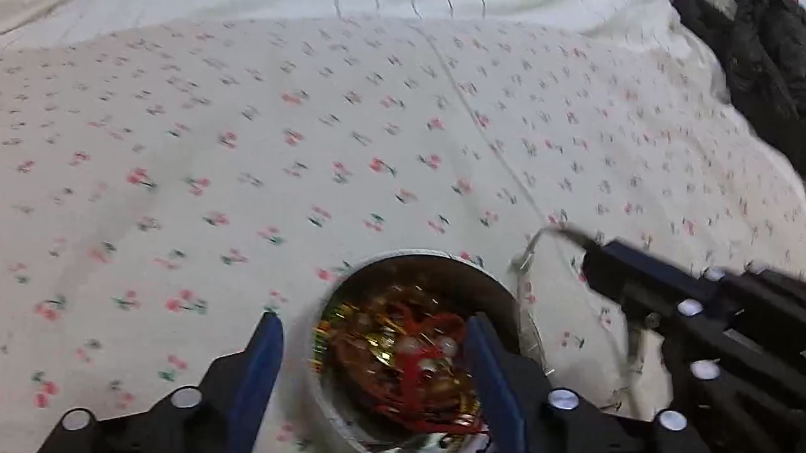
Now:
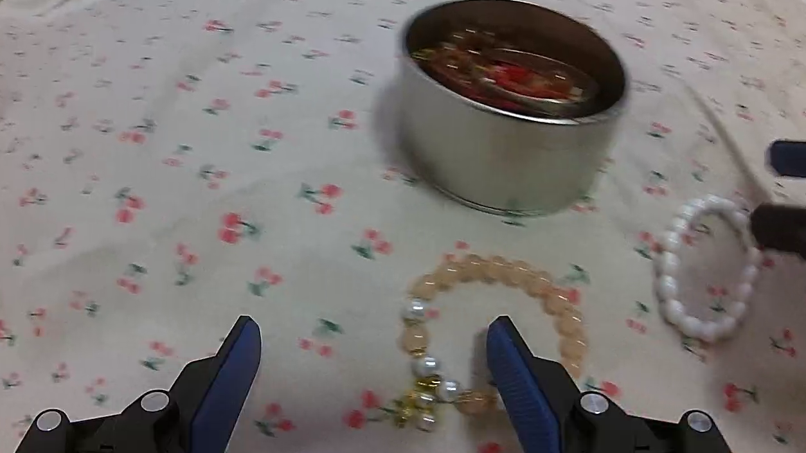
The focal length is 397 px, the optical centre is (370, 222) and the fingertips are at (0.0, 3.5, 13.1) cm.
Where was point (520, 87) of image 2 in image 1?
[422, 397]
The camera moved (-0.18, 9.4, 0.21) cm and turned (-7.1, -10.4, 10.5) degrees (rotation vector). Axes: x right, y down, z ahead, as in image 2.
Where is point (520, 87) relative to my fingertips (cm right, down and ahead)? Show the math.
Same point in image 1: (422, 397)
Lens distortion: too large to triangulate
Estimated depth ≈ 13.7 cm
Right of the camera ≈ 5.7 cm
Down from the camera ≈ -5.1 cm
From the fingertips = (right, down, depth) − fingertips = (5.7, -5.1, 13.7) − (0.0, 3.5, 13.1) = (5.7, -8.6, 0.6) cm
If I closed now, would that point be between the fingertips? no
